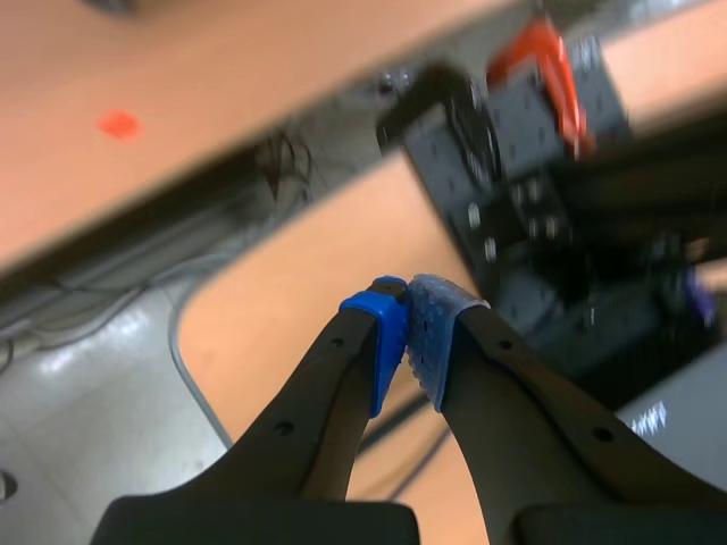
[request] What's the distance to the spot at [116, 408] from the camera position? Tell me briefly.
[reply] 41.8 inches or so.
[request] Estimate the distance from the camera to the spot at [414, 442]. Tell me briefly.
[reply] It's 15.1 inches away.
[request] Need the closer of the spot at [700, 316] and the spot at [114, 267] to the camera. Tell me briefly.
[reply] The spot at [700, 316], it seems.
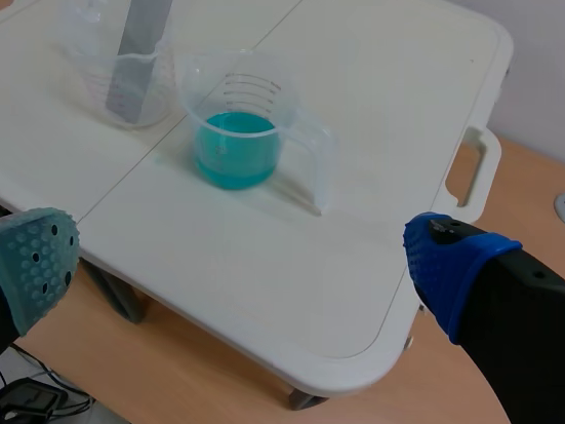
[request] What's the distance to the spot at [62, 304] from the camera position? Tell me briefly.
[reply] 20.2 inches or so.
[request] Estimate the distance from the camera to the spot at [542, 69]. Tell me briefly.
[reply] It's 25.6 inches away.
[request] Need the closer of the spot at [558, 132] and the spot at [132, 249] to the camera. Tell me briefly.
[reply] The spot at [132, 249], it seems.
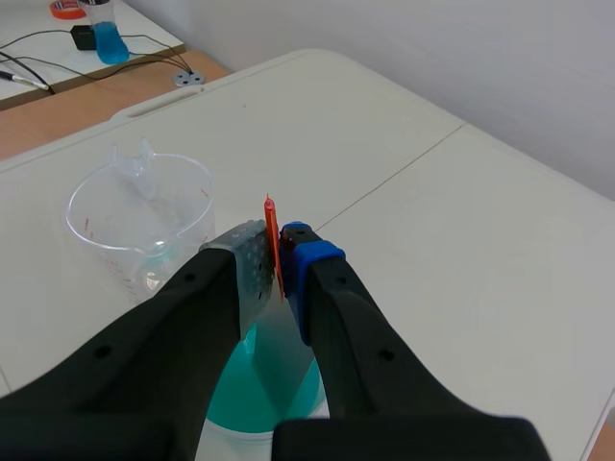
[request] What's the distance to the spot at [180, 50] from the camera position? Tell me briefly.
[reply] 38.5 inches or so.
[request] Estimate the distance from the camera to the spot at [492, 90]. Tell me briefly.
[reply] It's 20.4 inches away.
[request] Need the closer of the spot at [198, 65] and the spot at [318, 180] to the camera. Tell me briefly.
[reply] The spot at [318, 180], it seems.
